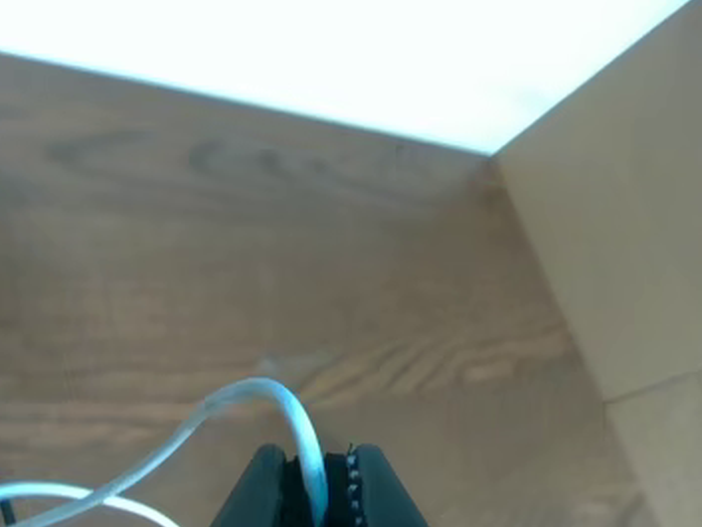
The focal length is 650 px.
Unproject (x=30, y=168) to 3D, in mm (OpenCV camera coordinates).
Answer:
(-261, -78, 511)

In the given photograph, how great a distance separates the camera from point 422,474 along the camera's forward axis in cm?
63.2

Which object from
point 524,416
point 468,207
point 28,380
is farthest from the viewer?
point 468,207

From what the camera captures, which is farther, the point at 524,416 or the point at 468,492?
the point at 524,416

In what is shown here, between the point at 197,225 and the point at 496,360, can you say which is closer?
the point at 197,225

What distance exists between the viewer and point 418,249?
0.802 m

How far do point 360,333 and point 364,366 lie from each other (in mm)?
37

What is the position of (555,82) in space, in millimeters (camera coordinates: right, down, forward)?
(282, -250, 900)

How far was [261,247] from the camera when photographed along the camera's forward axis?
63.5cm

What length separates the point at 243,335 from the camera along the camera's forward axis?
0.572 meters

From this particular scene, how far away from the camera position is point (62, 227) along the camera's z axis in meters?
0.506

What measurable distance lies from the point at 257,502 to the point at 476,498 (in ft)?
2.102

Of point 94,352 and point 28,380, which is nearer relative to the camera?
point 28,380

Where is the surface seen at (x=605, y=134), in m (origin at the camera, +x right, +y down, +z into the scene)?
(0.351, -0.179, 0.905)

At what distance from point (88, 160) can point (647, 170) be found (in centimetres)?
69.1

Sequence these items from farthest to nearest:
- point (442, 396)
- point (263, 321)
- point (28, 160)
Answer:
1. point (442, 396)
2. point (263, 321)
3. point (28, 160)

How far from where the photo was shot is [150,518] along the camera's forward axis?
0.447m

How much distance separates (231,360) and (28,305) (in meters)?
0.170

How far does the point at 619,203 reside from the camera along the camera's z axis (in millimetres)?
891

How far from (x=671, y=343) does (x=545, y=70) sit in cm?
38.9

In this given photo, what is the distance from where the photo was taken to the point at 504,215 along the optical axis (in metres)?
0.981

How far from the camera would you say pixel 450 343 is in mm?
754

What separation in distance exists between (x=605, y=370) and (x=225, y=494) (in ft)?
1.997
